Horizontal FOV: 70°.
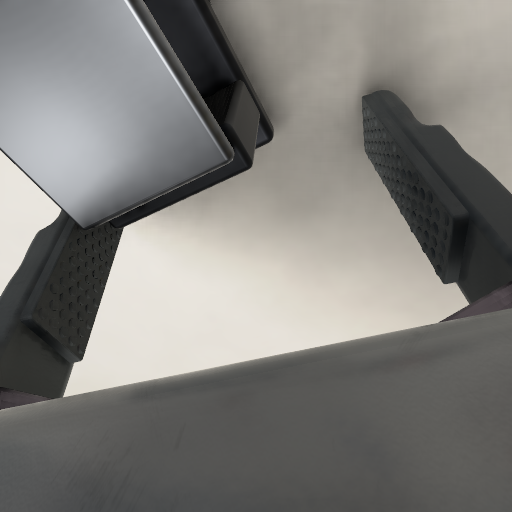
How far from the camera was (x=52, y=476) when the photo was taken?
45 mm

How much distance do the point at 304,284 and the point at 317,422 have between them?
15.4 cm

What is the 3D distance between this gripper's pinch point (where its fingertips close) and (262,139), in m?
0.015

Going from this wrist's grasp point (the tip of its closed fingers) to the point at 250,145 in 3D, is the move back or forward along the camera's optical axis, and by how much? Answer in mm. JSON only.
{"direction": "back", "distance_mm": 40}

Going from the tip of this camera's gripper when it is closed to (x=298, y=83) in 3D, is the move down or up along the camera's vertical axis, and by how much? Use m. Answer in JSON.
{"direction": "up", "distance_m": 0.023}

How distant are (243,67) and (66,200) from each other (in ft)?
0.241

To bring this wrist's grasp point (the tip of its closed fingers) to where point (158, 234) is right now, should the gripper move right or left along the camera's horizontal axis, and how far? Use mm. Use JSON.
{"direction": "left", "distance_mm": 39}

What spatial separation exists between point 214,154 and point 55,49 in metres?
0.036

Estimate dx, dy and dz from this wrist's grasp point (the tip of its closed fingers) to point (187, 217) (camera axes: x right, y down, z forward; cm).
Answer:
(-2.3, 1.9, 2.8)

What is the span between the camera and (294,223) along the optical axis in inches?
6.62

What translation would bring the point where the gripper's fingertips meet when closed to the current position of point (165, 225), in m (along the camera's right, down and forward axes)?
(-0.034, 0.023, 0.032)

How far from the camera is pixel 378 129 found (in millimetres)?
114

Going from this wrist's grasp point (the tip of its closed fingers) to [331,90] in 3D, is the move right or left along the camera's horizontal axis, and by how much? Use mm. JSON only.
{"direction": "right", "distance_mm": 35}

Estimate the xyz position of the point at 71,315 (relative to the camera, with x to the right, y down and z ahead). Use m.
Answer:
(-0.052, 0.017, 0.103)

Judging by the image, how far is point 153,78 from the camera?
0.244 feet

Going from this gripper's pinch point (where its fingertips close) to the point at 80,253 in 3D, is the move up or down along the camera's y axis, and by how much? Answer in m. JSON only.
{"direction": "down", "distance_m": 0.036}

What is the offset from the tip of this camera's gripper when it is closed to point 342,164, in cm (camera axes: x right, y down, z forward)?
(4.3, 0.1, 0.6)

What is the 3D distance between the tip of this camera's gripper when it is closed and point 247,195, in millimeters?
22

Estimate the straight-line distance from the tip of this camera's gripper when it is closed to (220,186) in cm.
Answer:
1.9

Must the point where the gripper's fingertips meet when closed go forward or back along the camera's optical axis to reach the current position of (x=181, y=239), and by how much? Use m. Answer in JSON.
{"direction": "forward", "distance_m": 0.038}
